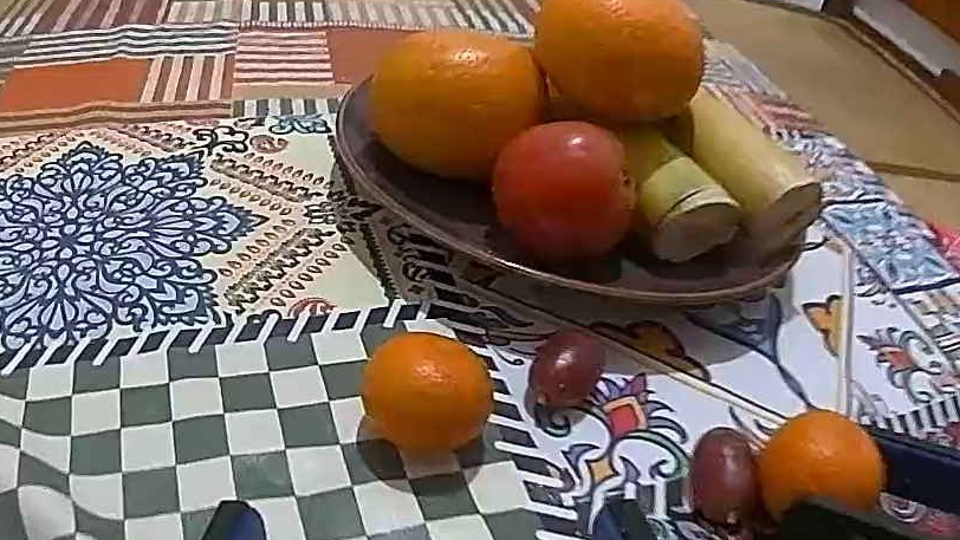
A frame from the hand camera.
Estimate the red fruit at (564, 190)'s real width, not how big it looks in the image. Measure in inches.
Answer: About 1.7 in
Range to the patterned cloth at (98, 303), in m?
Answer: About 0.222 m
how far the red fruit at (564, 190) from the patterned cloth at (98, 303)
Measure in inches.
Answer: About 6.1 in
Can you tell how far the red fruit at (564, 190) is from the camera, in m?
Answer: About 0.220 m
